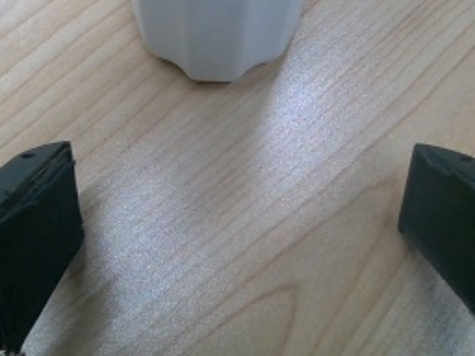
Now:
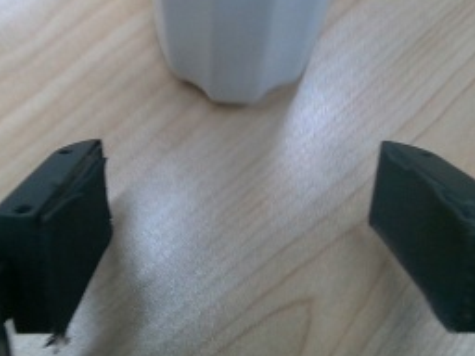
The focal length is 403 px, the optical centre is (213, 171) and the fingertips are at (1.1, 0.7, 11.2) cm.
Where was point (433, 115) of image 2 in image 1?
[422, 93]
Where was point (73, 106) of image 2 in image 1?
[44, 87]
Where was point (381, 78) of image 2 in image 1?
[368, 55]
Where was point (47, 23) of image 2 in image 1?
[18, 0]
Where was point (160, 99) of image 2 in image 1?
[137, 78]
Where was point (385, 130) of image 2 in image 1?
[373, 108]
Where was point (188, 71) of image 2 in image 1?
[165, 53]
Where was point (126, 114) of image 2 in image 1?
[101, 94]
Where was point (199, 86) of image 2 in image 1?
[178, 65]
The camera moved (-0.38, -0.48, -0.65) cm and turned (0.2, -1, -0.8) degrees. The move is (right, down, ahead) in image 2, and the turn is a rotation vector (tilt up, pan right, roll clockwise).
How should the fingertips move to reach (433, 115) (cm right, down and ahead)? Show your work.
Match in image 1: (422, 93)
Lens distortion: small
With the camera's turn undone = (422, 93) rotated by (-0.2, 1, 0.8) degrees = (432, 97)
Disparity in y = 97 - 115 = -18 px
Pixels from centre = 97 - 171 = -74 px
Depth = (focal length * move down - pixels from centre * move ahead) / disparity = (403 * (-0.48) - (-74) * (-0.65)) / (-18) = (-193.44 - 48.1) / (-18) = -241.54 / (-18) = 13.4 cm
Right of the camera = (x - centre x) * depth / focal length = (433 - 213) * 13.4 / 403 = 7.3 cm
Down from the camera = (y - centre y) * depth / focal length = (115 - 171) * 13.4 / 403 = -1.9 cm
From the fingertips = (right, down, depth) - fingertips = (7.3, -1.9, 13.4) - (1.1, 0.7, 11.2) = (6.2, -2.6, 2.2) cm
Between the fingers? no
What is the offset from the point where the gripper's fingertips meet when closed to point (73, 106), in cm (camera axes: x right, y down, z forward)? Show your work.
Match in image 1: (44, 87)
Lens distortion: small
With the camera's turn undone = (44, 87) rotated by (-0.2, 1, 0.8) degrees = (53, 87)
Disparity in x = 53 - 73 = -20 px
Pixels from centre = 53 - 213 = -160 px
Depth = (focal length * move right - pixels from centre * move ahead) / disparity = (403 * (-0.38) - (-160) * (-0.65)) / (-20) = (-153.14 - 104) / (-20) = -257.14 / (-20) = 12.9 cm
Right of the camera = (x - centre x) * depth / focal length = (73 - 213) * 12.9 / 403 = -4.5 cm
Down from the camera = (y - centre y) * depth / focal length = (106 - 171) * 12.9 / 403 = -2.1 cm
From the fingertips = (right, down, depth) - fingertips = (-4.5, -2.1, 12.9) - (1.1, 0.7, 11.2) = (-5.6, -2.8, 1.7) cm
Between the fingers? no
